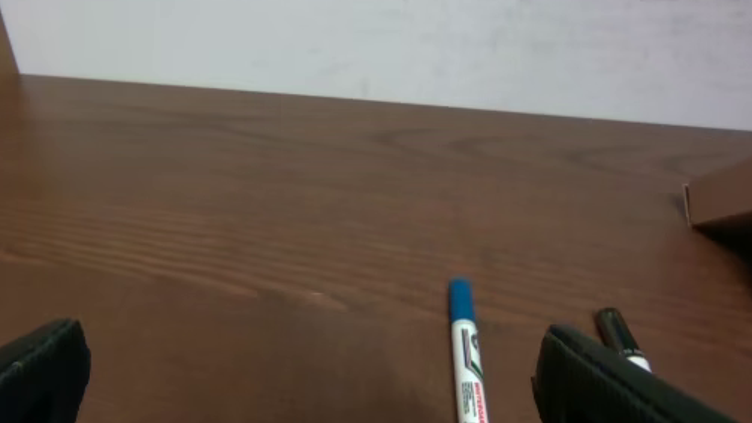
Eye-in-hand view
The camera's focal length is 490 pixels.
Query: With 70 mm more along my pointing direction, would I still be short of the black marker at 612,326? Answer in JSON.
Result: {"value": true}
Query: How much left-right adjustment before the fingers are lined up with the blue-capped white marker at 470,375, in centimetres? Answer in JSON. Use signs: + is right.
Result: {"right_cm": 8.8}
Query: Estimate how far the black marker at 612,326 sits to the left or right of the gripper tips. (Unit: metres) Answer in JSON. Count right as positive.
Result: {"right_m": 0.189}
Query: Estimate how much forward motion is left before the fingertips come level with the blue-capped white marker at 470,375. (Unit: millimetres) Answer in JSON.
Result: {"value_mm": 117}
